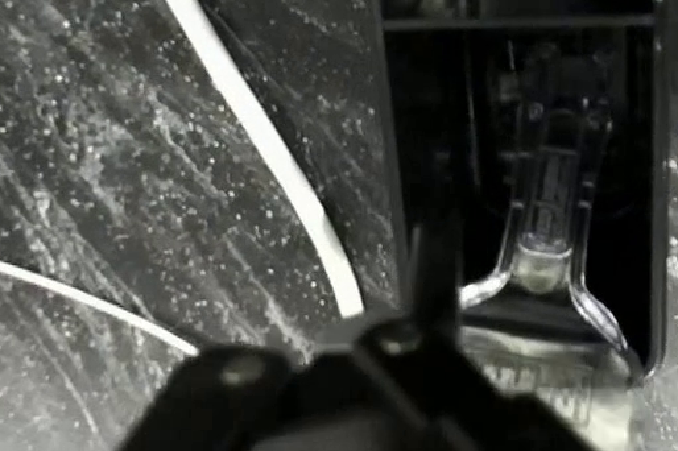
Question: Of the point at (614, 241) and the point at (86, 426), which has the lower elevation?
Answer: the point at (86, 426)

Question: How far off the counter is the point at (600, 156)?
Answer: around 7.7 cm

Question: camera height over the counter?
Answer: around 31.2 cm

